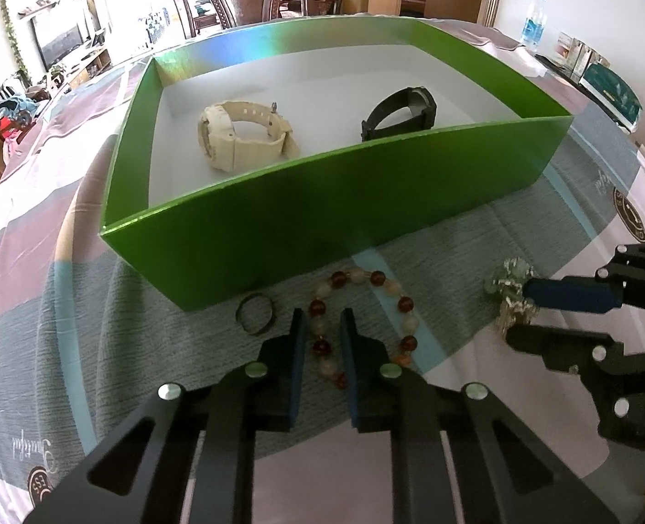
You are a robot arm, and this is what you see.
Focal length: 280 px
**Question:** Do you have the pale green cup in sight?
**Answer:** No

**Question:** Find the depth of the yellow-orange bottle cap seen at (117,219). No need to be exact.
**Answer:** Yellow-orange bottle cap not visible

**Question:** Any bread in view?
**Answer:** No

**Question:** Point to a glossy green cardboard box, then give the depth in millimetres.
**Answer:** (239,53), 190mm

